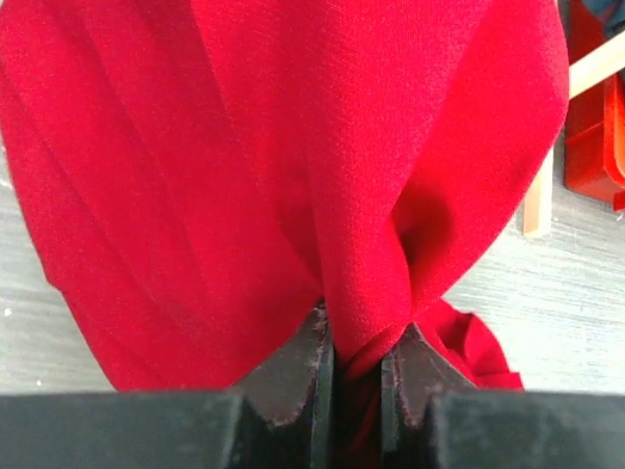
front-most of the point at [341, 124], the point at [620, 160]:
point at [341, 124]
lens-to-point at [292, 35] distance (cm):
9.5
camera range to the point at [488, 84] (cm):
10.7
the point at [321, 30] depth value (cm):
8.9
